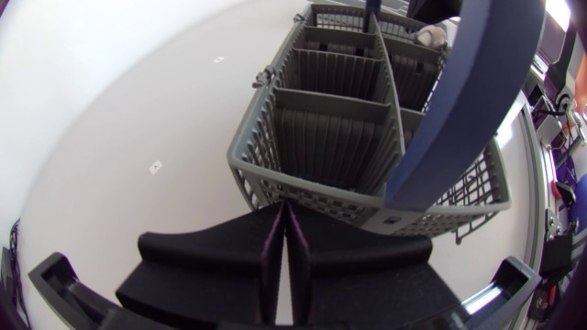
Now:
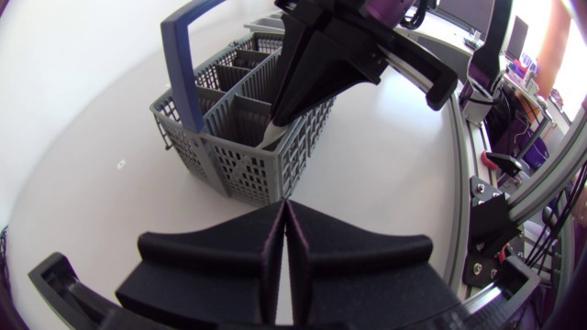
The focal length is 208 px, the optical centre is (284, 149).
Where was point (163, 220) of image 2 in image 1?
hidden
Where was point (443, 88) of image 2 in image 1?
moved
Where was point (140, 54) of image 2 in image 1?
[175, 28]
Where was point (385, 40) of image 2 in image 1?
moved
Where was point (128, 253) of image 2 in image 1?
hidden
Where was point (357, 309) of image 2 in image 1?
on the gripper
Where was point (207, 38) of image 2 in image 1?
[256, 12]
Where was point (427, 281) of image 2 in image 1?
on the gripper
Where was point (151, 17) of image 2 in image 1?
out of view
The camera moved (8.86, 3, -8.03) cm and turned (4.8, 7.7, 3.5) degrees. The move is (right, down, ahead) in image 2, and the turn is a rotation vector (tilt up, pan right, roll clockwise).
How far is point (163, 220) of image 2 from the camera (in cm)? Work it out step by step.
In image 1: hidden, so can't triangulate
Estimated depth ≈ 22.4 cm
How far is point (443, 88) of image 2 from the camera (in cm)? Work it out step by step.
In image 1: it moved, so can't triangulate
Estimated depth ≈ 7.4 cm
